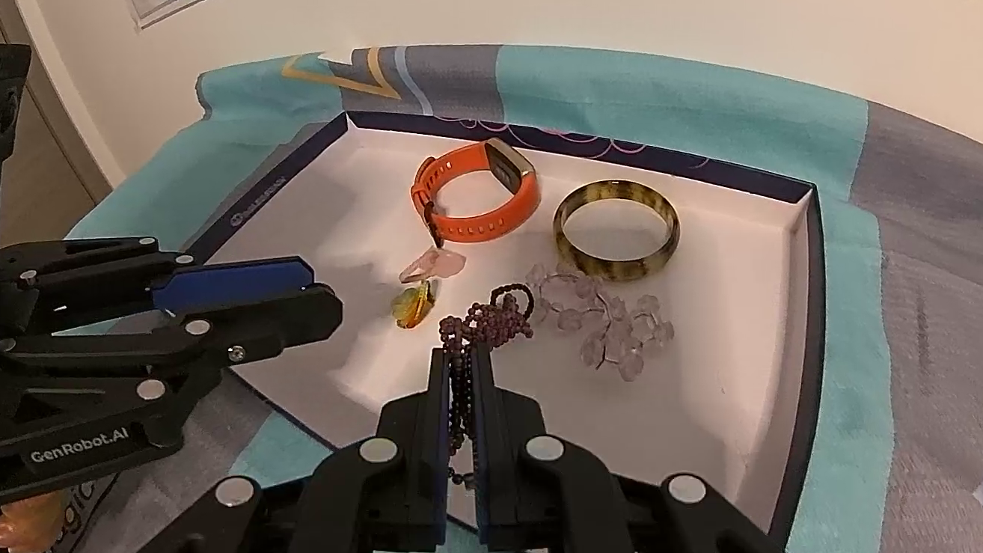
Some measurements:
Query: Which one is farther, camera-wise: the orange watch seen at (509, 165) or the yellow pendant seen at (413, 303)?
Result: the orange watch
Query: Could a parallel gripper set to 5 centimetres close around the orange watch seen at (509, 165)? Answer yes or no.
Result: no
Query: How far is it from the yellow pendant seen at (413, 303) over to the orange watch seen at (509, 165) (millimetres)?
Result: 91 millimetres
